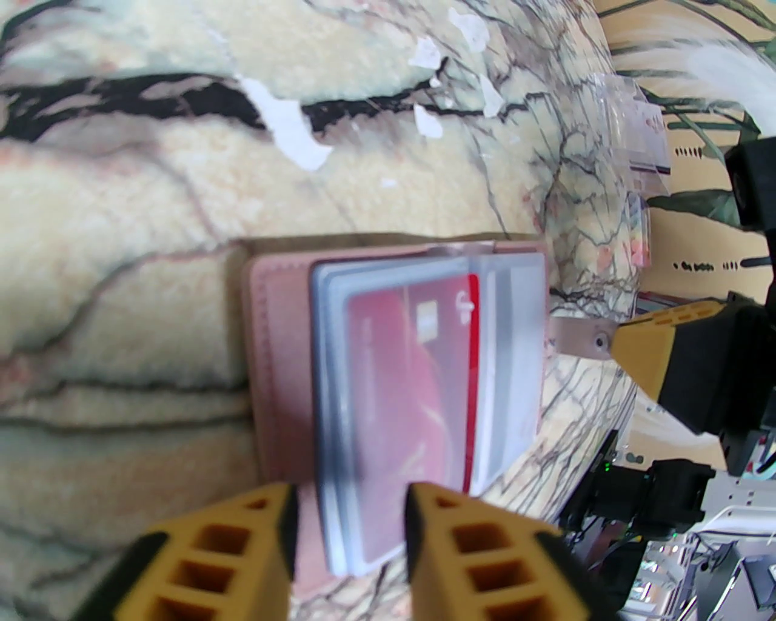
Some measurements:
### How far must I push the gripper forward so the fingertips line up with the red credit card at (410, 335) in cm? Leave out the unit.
3.1

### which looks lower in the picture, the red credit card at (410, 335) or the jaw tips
the jaw tips

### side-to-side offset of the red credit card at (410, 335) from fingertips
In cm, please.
2.3 right

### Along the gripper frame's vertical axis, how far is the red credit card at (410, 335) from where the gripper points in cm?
2.4 up

